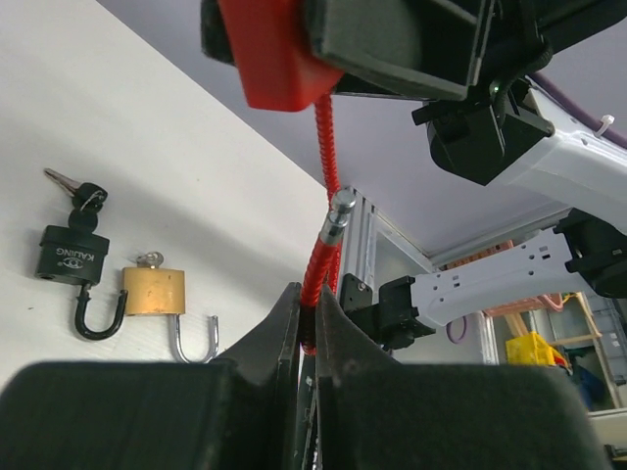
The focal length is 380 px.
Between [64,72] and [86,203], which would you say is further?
[64,72]

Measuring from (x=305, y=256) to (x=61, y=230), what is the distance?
0.351 metres

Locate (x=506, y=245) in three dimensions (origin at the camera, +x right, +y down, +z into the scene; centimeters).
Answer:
(41.5, 1.0, 82.5)

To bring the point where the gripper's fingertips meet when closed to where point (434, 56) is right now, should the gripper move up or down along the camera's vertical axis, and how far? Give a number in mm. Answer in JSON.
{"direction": "up", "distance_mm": 78}

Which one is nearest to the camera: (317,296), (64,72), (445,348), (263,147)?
(317,296)

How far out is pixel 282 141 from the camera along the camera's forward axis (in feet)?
2.394

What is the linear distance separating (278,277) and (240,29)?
0.503 metres

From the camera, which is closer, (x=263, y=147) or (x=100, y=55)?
(x=100, y=55)

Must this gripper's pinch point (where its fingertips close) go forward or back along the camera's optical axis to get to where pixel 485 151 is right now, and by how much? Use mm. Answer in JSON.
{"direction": "forward", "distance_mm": 95}

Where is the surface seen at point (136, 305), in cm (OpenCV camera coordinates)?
(-18.6, 6.8, 39.3)

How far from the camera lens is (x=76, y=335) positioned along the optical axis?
35.8 cm

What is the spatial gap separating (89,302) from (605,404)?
12.876 ft

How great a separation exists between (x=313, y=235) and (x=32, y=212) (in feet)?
1.321

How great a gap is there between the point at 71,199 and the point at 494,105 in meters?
0.409

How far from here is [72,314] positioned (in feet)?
1.184

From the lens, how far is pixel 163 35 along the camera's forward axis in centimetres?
60.3

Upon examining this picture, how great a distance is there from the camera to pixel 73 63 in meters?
0.468

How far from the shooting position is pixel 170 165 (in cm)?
50.8

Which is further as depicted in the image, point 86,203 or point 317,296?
point 86,203

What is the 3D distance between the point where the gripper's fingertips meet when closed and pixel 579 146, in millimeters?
234

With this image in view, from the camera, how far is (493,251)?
0.853m

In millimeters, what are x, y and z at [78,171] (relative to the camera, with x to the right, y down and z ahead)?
(-264, -77, 419)

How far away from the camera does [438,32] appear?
0.119 metres

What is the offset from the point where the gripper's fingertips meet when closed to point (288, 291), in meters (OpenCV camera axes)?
(-0.005, -0.002, -0.021)

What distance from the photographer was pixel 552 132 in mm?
248

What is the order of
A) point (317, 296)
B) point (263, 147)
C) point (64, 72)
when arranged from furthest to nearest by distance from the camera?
1. point (263, 147)
2. point (64, 72)
3. point (317, 296)

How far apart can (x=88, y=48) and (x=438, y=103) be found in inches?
19.01
